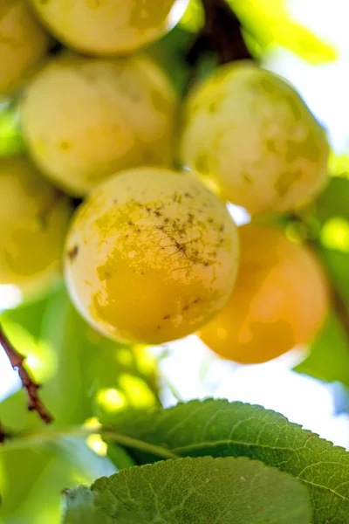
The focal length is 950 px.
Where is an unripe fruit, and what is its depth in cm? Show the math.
Pixel: (151, 255)
Opposite edges: (99, 328), (201, 185)
Size in the image = sqrt((201 - 99)^2 + (328 - 185)^2) = 176 px
Actual size ≈ 3.1 cm
Depth = focal length * actual size / size in the image = 950 * 3.1 / 176 = 16.7 cm
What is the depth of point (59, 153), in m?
0.191
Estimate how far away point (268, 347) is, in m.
0.199
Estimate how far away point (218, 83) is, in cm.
19.4
